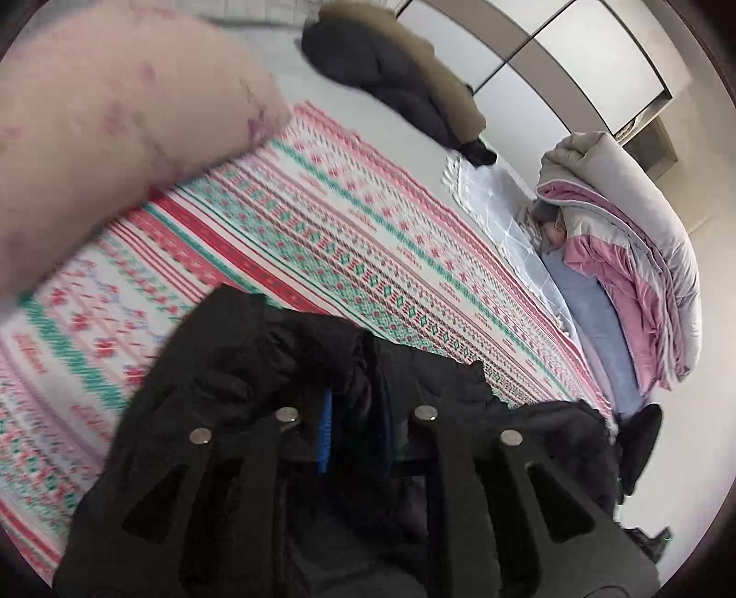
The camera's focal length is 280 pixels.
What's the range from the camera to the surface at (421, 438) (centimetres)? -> That's 7.0 centimetres.
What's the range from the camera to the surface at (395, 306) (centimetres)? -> That's 27.4 centimetres.
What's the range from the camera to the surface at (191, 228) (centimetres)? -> That's 18.8 centimetres.
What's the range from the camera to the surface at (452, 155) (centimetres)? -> That's 58.6 centimetres.
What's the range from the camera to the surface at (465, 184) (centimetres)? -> That's 52.5 centimetres.
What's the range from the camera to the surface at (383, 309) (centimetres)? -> That's 26.4 centimetres.
